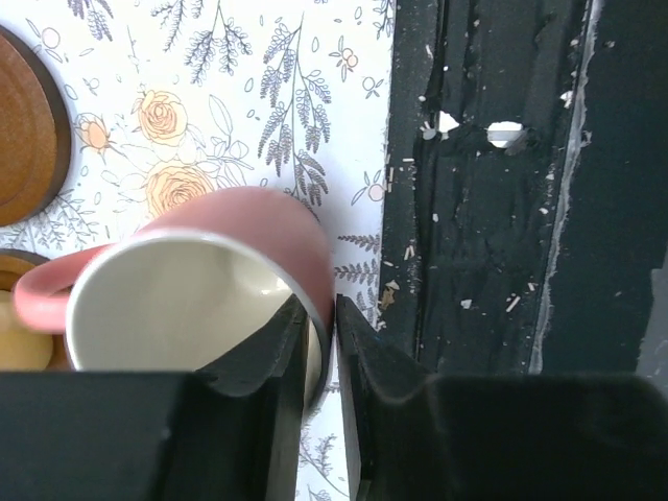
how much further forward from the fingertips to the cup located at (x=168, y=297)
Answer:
1.2 cm
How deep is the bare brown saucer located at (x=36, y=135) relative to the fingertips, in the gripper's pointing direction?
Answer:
9.5 cm
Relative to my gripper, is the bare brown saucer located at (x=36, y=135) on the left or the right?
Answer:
left
